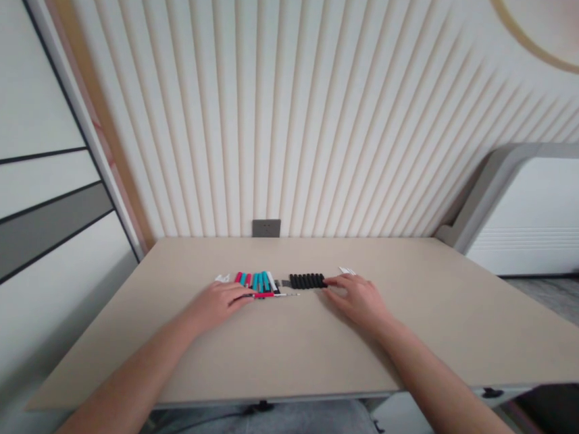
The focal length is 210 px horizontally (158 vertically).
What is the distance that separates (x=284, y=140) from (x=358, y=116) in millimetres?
184

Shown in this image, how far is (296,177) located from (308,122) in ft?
0.58

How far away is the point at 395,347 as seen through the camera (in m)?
0.35

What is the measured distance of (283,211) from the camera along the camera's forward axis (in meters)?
0.65

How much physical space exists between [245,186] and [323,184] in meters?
0.22

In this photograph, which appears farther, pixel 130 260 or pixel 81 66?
pixel 130 260

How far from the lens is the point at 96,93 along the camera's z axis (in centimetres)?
37.5

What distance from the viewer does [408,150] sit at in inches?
23.11

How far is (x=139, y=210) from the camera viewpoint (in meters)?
0.58

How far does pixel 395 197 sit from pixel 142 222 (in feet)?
2.55

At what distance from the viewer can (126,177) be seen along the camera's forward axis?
1.656 ft

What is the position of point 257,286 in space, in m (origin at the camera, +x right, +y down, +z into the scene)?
(-0.076, 0.206, 0.489)

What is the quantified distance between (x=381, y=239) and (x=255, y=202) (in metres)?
0.48

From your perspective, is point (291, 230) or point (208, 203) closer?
point (208, 203)

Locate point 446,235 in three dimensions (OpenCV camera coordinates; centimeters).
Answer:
(51.9, 7.8, 78.4)

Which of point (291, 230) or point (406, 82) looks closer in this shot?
point (406, 82)

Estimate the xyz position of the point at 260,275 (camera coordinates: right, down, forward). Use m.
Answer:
(-0.072, 0.188, 0.522)

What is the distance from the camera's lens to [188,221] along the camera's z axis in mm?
626

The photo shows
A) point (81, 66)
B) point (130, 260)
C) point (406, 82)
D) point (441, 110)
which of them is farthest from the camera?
point (130, 260)

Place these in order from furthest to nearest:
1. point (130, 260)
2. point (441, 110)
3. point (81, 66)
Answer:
point (130, 260) → point (441, 110) → point (81, 66)

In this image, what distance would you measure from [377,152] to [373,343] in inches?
21.51

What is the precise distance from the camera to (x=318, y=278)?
1.760ft

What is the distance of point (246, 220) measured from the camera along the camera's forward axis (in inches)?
25.79
